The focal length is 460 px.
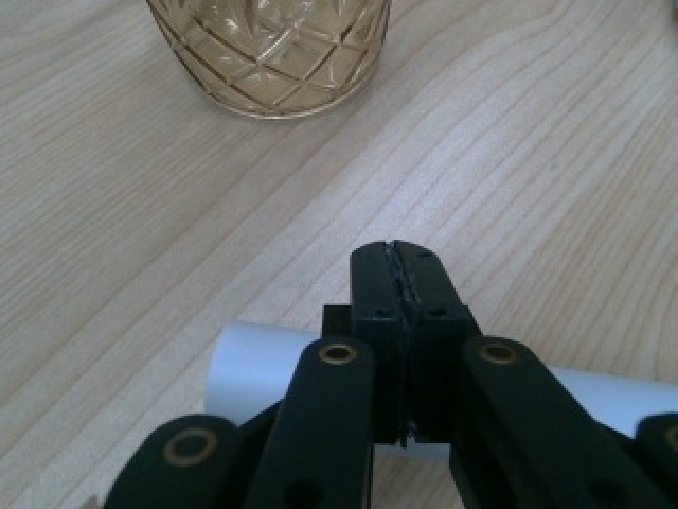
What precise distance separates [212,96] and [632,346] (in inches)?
5.66

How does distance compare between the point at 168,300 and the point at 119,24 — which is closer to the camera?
the point at 168,300

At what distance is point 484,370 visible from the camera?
0.07 meters

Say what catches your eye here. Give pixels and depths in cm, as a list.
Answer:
- toothbrush [253,372]: 9.4 cm

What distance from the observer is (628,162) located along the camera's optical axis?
142 mm

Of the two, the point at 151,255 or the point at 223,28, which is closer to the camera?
the point at 223,28

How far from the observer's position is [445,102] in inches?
5.90

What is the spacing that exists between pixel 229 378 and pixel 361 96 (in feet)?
0.33

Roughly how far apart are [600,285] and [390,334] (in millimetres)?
84

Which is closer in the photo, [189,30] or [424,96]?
[189,30]

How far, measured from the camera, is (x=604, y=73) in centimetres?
15.2

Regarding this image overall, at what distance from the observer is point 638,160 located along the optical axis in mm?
142

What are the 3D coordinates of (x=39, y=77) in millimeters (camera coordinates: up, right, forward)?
(60, -102, 156)

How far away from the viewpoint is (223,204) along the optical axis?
0.14m

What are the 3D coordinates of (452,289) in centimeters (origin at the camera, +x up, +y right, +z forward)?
(-0.6, 2.1, 8.4)

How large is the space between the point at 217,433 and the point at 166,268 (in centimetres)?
8.5

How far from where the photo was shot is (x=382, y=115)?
0.488ft

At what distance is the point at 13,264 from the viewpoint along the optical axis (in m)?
0.14
